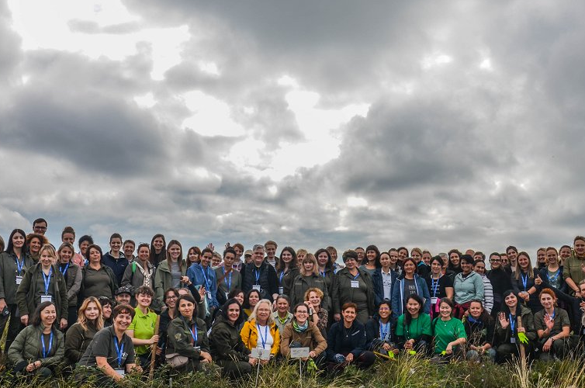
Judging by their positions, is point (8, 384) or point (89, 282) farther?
point (89, 282)

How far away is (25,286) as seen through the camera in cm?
855

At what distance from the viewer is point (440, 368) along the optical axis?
8689 millimetres

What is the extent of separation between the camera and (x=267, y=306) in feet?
29.9

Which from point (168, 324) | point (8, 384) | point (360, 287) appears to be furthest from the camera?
point (360, 287)

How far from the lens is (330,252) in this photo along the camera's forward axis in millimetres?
11990

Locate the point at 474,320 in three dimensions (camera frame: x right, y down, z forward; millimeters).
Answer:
(3248, 2259, 10376)

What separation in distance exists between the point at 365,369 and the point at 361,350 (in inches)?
15.2

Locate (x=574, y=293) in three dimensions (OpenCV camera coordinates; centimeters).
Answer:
(532, 189, 1101)

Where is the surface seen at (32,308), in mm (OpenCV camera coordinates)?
(-3951, 1745, 8593)

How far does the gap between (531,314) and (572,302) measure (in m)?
0.84

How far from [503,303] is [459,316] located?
809 mm

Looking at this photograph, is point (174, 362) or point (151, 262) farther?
point (151, 262)

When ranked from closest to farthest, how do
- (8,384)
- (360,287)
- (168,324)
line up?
(8,384) < (168,324) < (360,287)

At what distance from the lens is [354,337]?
9820 mm

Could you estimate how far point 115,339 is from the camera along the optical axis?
7820 mm

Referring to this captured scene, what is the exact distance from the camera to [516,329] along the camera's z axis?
397 inches

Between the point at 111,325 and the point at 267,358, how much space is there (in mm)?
2363

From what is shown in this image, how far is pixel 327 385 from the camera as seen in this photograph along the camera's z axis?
8297 mm

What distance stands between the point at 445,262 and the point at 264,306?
4374 mm

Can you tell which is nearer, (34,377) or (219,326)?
(34,377)

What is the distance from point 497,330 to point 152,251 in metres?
6.47

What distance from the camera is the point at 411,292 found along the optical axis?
1096 centimetres
